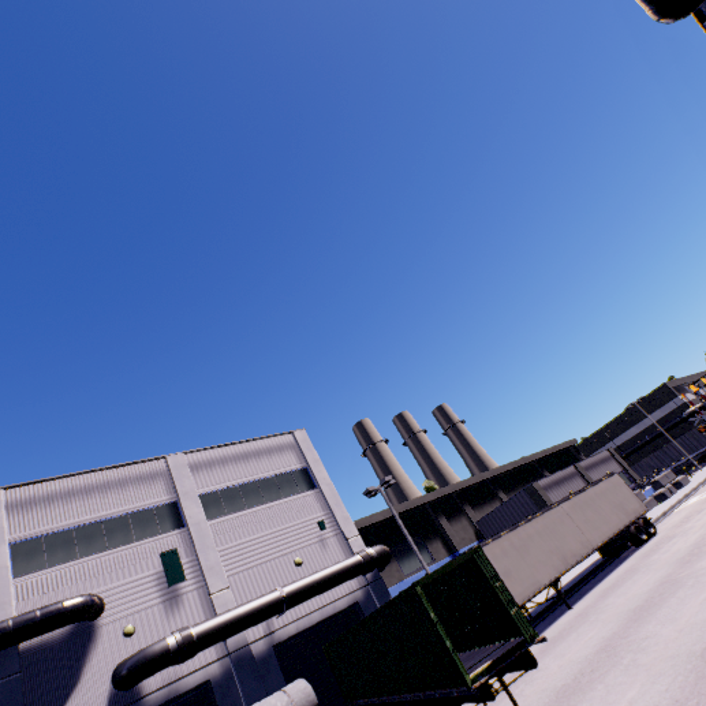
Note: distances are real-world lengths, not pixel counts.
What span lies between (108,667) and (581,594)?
21.3 m

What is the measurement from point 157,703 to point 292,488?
11716 mm

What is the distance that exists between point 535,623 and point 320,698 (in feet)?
34.3

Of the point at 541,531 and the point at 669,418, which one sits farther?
the point at 669,418

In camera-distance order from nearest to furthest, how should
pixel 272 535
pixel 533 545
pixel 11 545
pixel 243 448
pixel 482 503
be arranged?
pixel 11 545 → pixel 533 545 → pixel 272 535 → pixel 243 448 → pixel 482 503

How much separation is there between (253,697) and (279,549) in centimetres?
641

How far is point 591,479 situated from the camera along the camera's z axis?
43.2 meters

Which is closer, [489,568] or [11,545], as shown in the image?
[489,568]

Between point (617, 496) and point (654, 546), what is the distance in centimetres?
437

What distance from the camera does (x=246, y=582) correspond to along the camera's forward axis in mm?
19960

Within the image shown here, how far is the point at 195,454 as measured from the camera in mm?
23519

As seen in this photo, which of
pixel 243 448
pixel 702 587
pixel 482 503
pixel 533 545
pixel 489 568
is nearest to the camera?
pixel 489 568

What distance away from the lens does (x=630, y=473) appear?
47389mm

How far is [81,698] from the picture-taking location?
14.5 metres

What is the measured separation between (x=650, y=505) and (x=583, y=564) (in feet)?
51.2

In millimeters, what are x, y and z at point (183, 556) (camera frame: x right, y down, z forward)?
(-8023, 9609, 19478)

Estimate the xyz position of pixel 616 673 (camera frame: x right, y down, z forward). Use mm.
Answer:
(5990, 7376, 9937)

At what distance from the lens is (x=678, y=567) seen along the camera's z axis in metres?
16.3

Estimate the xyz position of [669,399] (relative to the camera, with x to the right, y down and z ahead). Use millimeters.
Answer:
(43713, 6759, 63454)

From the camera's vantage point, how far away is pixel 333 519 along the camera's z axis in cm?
2464

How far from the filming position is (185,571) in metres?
19.1

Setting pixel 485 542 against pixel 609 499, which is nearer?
pixel 485 542

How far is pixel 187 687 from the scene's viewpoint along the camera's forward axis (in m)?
16.1
